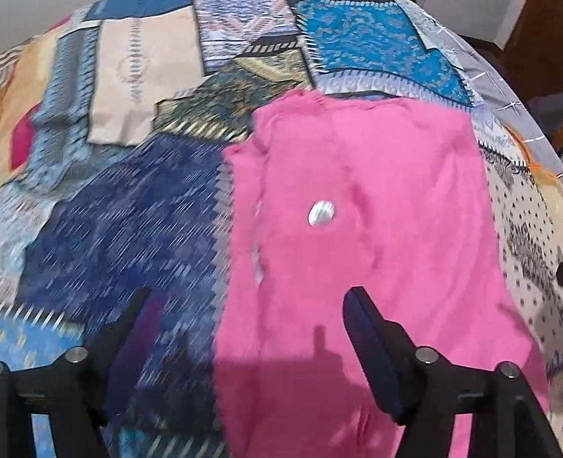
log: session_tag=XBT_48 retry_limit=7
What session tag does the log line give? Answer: XBT_48
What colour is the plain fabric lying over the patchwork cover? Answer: The plain fabric is bright pink.
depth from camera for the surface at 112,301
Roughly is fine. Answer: approx. 20 cm
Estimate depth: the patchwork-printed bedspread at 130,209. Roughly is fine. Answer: approx. 25 cm
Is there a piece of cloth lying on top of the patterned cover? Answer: Yes, there is.
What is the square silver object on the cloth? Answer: It's round, not square; it looks like a small shiny disc.
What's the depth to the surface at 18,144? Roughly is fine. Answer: approx. 30 cm
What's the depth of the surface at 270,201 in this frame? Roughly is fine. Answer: approx. 22 cm
